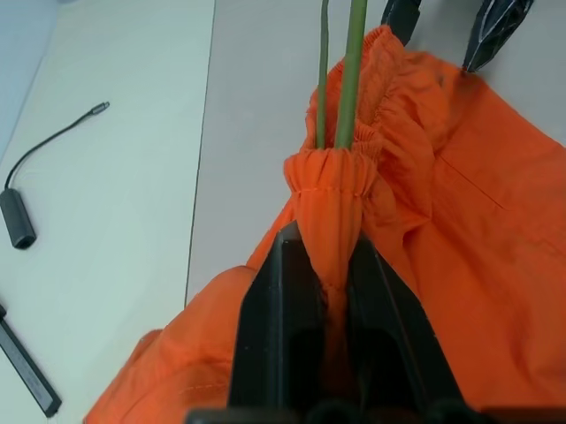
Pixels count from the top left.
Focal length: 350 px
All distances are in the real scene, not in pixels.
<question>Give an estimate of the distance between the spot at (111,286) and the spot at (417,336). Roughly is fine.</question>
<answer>34 cm.</answer>
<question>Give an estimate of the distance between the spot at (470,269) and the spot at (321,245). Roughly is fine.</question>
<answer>19 cm.</answer>
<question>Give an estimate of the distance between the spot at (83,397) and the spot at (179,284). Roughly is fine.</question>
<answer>13 cm.</answer>
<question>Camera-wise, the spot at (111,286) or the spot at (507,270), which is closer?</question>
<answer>The spot at (507,270).</answer>
